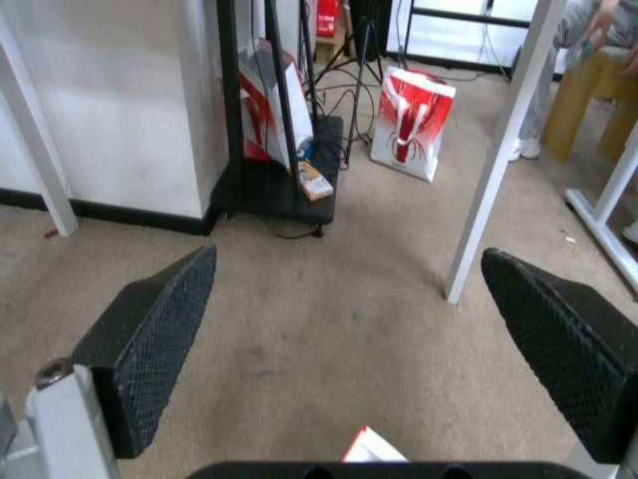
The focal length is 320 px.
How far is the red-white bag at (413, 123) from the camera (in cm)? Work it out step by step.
True size: about 26.4 cm
Edge pixels: (378, 115), (442, 131)
Size in pixels = sqrt((442 - 378)^2 + (131 - 115)^2) = 66 px
Depth = focal length * true size / size in pixels = 320 * 26.4 / 66 = 128.0 cm
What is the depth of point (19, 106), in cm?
82.8
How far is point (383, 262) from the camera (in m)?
1.048
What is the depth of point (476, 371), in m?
0.810
